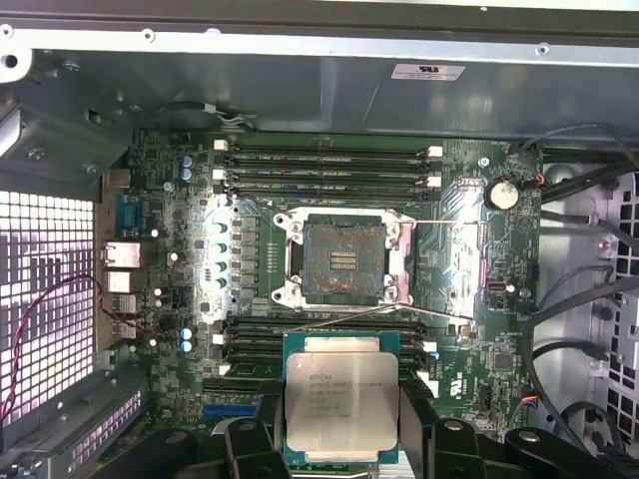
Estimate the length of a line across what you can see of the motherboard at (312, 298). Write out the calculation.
True size: about 30.7 cm
Opposite edges: (107, 296), (533, 302)
Apparent size = sqrt((533 - 107)^2 + (302 - 296)^2) = 426 px
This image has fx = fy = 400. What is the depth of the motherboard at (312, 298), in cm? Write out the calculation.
Distance = focal length * true size / apparent size = 400 * 30.7 / 426 = 28.8 cm
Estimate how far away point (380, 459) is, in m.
0.149
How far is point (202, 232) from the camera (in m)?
0.291
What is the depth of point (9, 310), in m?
0.186
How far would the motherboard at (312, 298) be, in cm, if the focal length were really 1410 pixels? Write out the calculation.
Distance = focal length * true size / apparent size = 1410 * 30.7 / 426 = 101.6 cm
